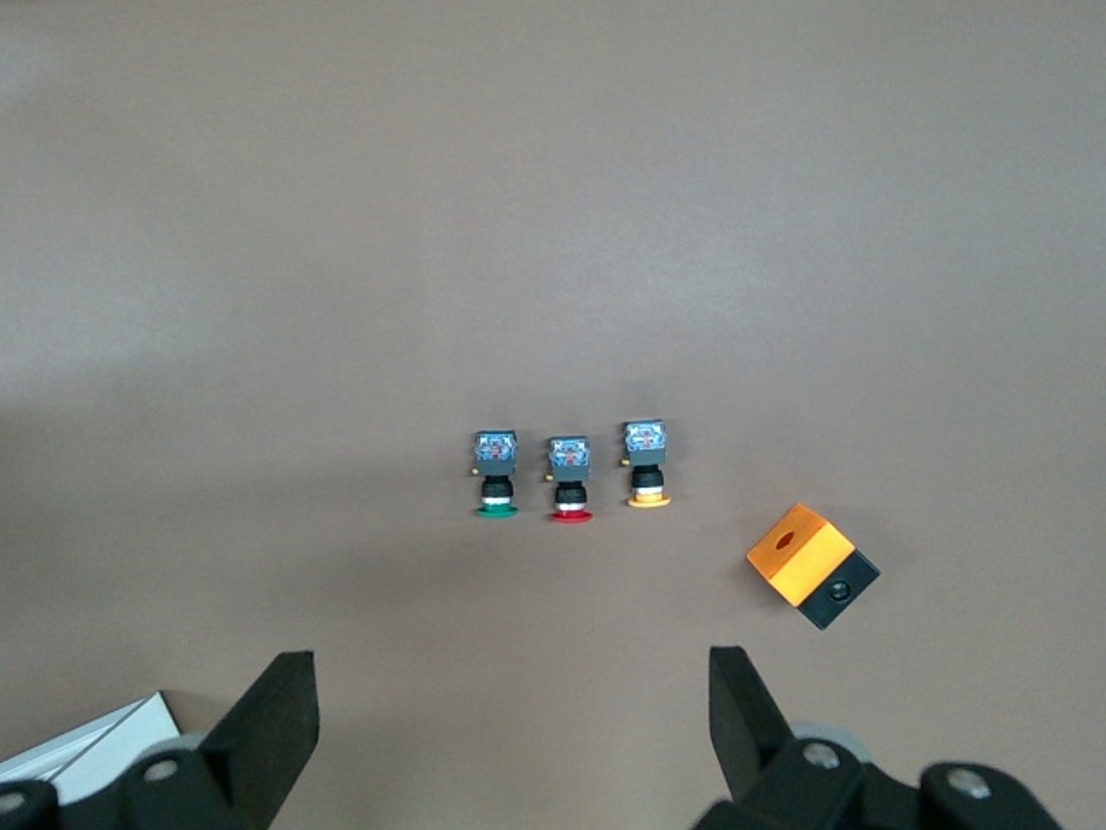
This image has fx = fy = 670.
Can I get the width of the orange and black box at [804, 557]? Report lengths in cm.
9.2 cm

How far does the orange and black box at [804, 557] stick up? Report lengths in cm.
7.9 cm

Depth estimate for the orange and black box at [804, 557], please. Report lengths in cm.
56.2 cm

